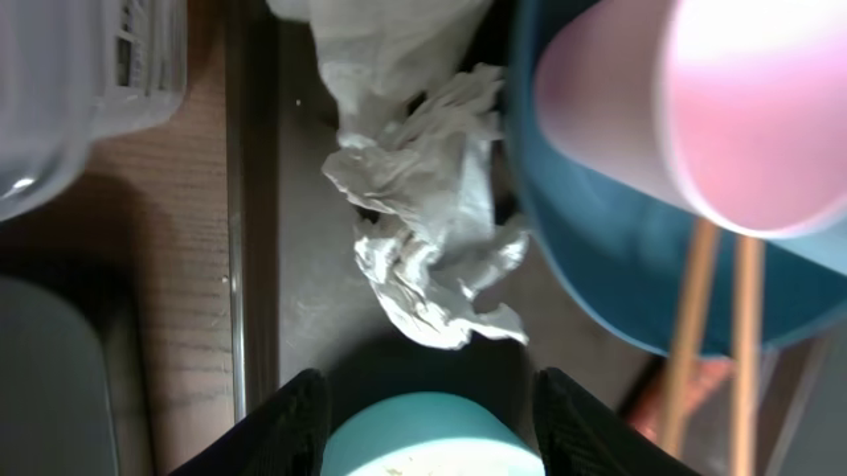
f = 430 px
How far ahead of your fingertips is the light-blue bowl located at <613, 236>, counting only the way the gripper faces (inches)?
About 4.2 inches

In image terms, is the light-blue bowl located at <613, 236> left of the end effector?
No

